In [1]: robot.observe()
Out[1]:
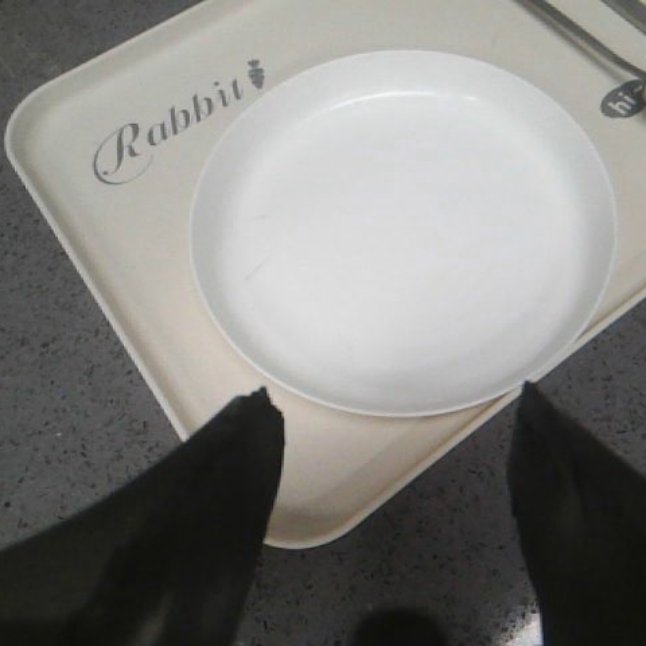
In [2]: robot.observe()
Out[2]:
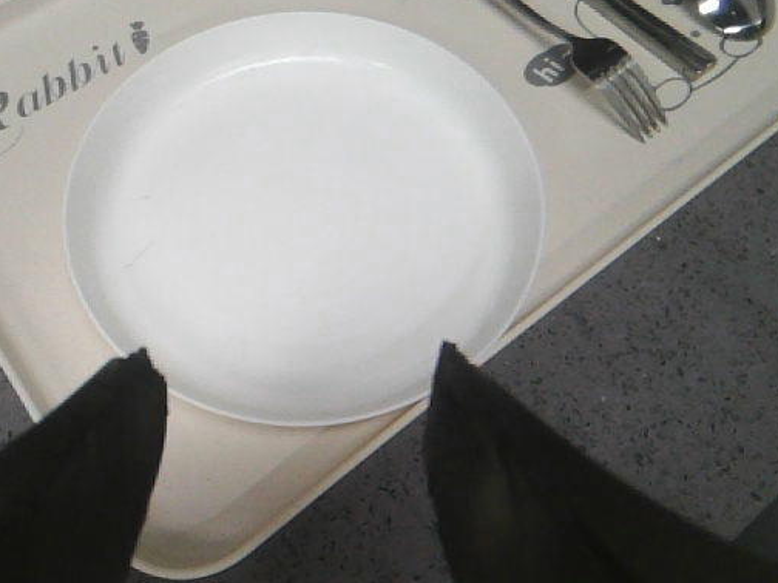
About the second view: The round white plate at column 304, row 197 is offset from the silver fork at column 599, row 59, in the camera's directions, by 0.128 metres left, 0.061 metres down and 0.019 metres back.
